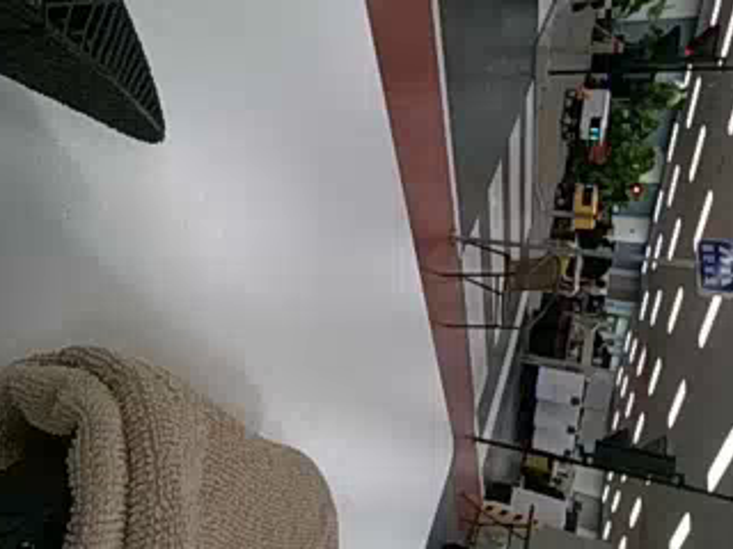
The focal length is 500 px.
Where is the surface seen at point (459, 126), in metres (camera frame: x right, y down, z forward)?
(0.624, -0.994, 3.328)

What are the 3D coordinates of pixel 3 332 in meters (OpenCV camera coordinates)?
(-0.119, 0.019, 0.160)

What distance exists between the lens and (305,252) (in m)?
0.321

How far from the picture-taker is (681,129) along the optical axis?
8.440 meters

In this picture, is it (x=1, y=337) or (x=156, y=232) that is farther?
(x=156, y=232)

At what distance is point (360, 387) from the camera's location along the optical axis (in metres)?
0.430

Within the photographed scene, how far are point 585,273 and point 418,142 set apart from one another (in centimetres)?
654.4

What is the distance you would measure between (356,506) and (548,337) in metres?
8.075

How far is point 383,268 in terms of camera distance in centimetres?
44.0

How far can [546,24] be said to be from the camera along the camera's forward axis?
5685 millimetres

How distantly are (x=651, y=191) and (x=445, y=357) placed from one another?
7136mm

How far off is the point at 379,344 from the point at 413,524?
13.16 inches

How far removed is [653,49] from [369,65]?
7597mm

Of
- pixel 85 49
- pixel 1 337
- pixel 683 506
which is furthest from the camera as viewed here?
pixel 683 506

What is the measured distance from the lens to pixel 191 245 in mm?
230

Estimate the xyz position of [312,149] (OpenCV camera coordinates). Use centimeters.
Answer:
(-3.4, -7.9, 31.2)

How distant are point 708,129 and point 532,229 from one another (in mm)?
3473

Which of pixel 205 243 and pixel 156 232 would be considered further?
pixel 205 243

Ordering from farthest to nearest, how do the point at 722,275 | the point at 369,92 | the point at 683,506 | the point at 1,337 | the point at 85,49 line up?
1. the point at 683,506
2. the point at 722,275
3. the point at 369,92
4. the point at 1,337
5. the point at 85,49

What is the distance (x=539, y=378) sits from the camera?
7360 millimetres

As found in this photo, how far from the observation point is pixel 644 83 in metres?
8.183

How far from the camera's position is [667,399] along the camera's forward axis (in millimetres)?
7380

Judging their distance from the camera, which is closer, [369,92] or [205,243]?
[205,243]
